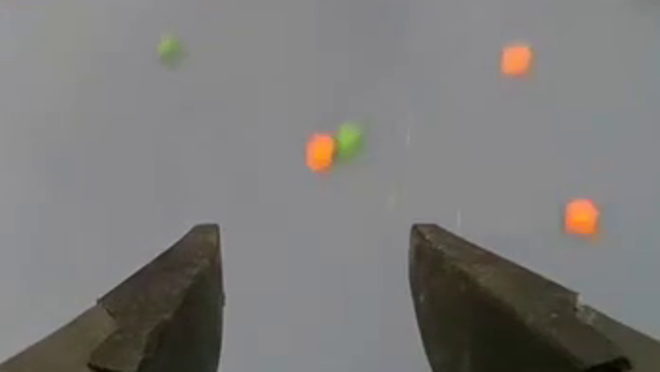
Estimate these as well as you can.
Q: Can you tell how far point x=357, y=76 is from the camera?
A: ~38.7 cm.
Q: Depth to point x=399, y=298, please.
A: ~29.2 cm.
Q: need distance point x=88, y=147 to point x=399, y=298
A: ~21.4 cm.
